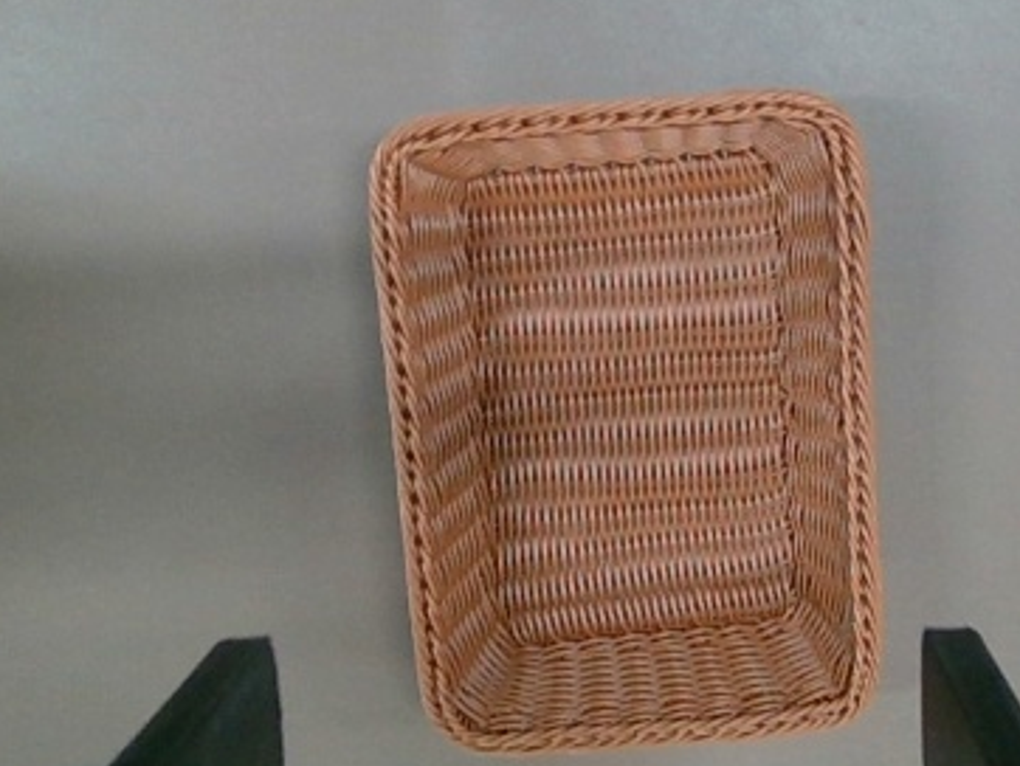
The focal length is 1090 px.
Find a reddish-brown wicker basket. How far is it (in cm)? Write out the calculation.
Position in the image: (626, 285)
Opposite edges: (612, 104), (656, 742)
Apparent size = √((656 - 612)² + (742 - 104)²) = 640 px
Physical size ≈ 33.8 cm
Depth = focal length × physical size / apparent size = 1090 × 33.8 / 640 = 57.6 cm
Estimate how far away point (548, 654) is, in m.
0.630
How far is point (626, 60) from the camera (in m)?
0.589
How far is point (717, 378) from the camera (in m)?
0.610
